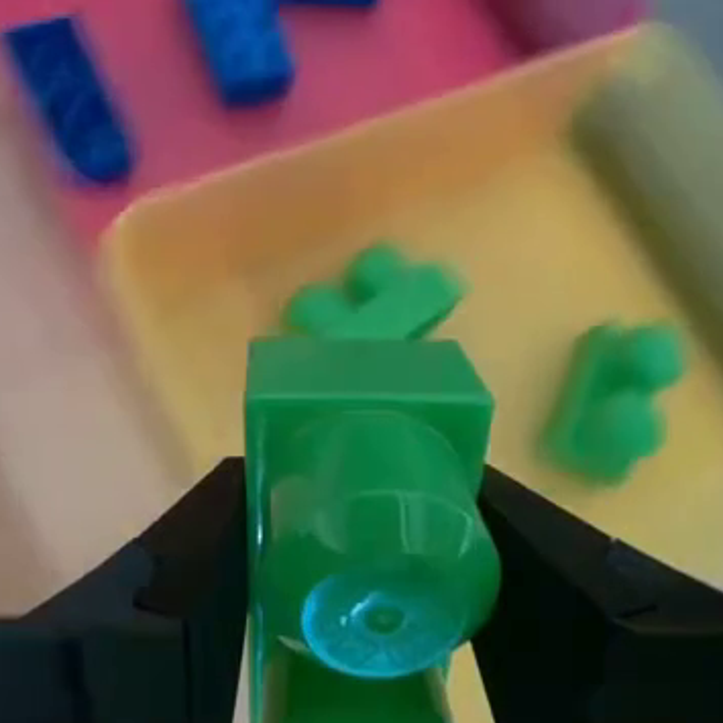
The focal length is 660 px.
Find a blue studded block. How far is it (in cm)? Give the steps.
Location: (45, 43)
Edge pixels: (41, 115), (105, 87)
Size in pixels = √((105 − 41)² + (115 − 87)²) = 70 px
Real size ≈ 2.6 cm
Depth = focal length × real size / size in pixels = 660 × 2.6 / 70 = 24.5 cm
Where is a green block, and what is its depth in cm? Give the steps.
Location: (607, 420)
Edge pixels: (589, 479), (642, 327)
Size in pixels = √((642 − 589)² + (479 − 327)²) = 161 px
Real size ≈ 6.3 cm
Depth = focal length × real size / size in pixels = 660 × 6.3 / 161 = 25.8 cm
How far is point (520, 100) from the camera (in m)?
0.26
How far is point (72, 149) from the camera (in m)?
0.24
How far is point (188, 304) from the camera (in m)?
0.26
